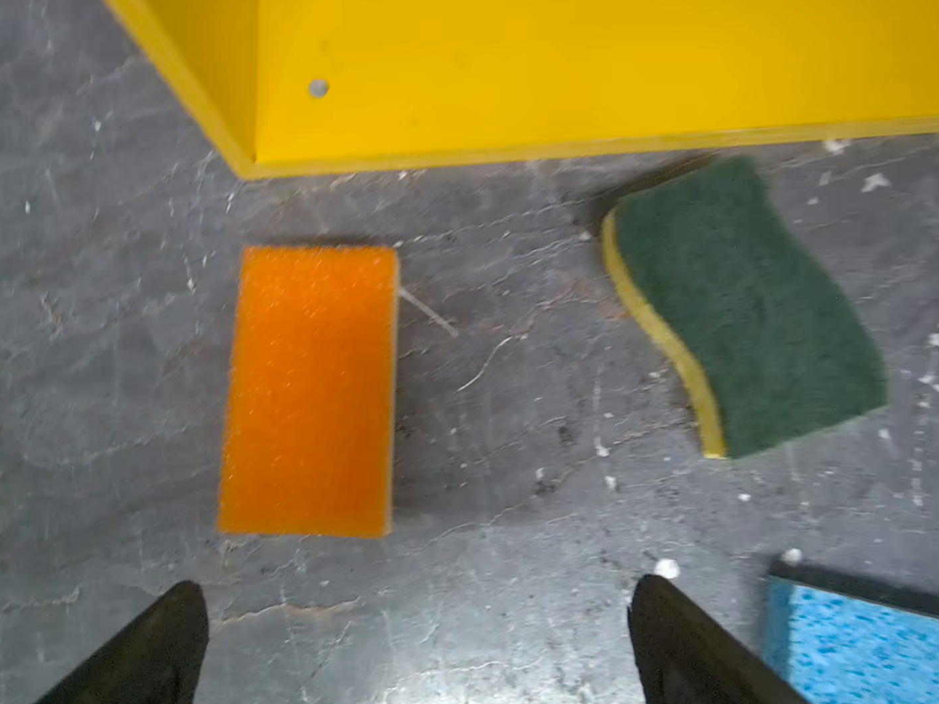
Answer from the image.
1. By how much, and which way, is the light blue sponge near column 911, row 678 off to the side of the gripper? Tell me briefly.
Maybe 176 mm right.
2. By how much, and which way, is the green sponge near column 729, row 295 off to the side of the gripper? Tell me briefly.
Maybe 126 mm right.
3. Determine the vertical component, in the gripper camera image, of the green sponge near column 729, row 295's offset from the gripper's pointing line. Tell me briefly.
Shift 28 mm up to line up.
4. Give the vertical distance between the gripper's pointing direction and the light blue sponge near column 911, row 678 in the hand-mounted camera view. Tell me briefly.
Shift 80 mm down to line up.
